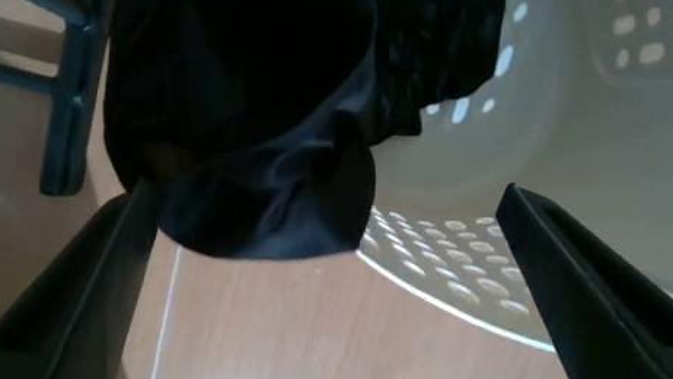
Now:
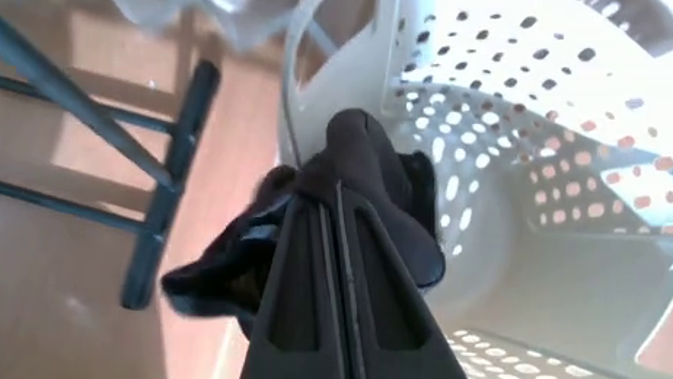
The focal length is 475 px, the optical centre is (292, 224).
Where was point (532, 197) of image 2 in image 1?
[610, 24]
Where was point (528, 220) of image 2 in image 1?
[595, 61]
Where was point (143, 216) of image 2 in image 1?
[56, 70]
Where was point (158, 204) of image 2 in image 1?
[71, 51]
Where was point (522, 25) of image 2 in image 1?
out of view
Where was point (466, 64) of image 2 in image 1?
out of view
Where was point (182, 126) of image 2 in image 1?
out of view
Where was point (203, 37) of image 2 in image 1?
out of view
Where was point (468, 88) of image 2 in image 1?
out of view
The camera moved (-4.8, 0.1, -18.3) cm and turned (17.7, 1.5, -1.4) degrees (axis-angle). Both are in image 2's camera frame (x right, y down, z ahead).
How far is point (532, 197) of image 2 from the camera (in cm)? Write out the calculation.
Same point in image 1: (610, 24)
Lens distortion: small
With the camera's turn undone = (610, 24) rotated by (-17.7, -1.5, 1.4) degrees = (573, 190)
Disparity in x = 573 - 532 = 41 px
Pixels from centre = 573 - 292 = 281 px
Depth = (focal length * move right - pixels from centre * move ahead) / disparity = (475 * (-4.8) - 281 * (-18.3)) / 41 = (-2280 - (-5142.3)) / 41 = 2862.3 / 41 = 69.8 cm
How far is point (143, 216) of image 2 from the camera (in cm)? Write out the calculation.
Same point in image 1: (56, 70)
Lens distortion: small
With the camera's turn undone = (56, 70) rotated by (-17.7, -1.5, 1.4) degrees = (55, 215)
Disparity in x = 55 - 143 = -88 px
Pixels from centre = 55 - 292 = -237 px
Depth = (focal length * move right - pixels from centre * move ahead) / disparity = (475 * (-4.8) - (-237) * (-18.3)) / (-88) = (-2280 - 4337.1) / (-88) = -6617.1 / (-88) = 75.2 cm
